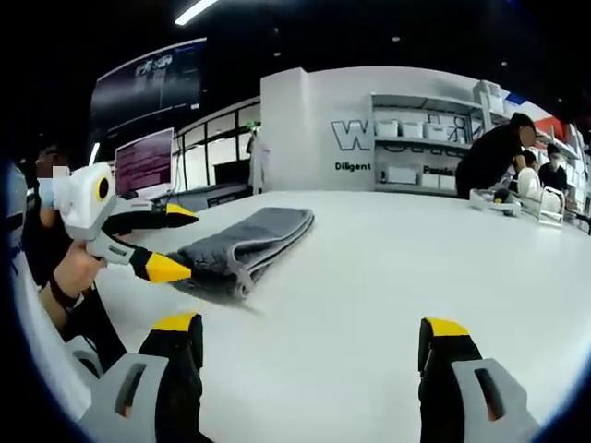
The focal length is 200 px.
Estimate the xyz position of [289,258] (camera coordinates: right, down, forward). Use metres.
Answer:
(-0.029, 0.048, 0.324)

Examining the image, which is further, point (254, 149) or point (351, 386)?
point (254, 149)

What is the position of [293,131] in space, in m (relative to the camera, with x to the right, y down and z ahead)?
(-0.204, -1.460, 2.623)

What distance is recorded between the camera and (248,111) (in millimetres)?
3381

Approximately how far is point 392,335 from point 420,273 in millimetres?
132

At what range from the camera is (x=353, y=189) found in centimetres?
277.5

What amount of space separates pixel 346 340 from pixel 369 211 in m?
0.53

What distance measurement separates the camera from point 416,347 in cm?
12.9

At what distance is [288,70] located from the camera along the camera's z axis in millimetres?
2277

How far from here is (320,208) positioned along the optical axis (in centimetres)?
70.4

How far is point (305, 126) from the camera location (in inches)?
100.15

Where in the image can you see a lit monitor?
[143,161]

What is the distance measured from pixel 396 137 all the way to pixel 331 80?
1455 mm

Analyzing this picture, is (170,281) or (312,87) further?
(312,87)

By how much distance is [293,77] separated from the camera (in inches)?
90.87

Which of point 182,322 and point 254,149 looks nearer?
point 182,322

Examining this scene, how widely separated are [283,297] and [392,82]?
10.362ft

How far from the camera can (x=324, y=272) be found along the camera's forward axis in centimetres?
27.3
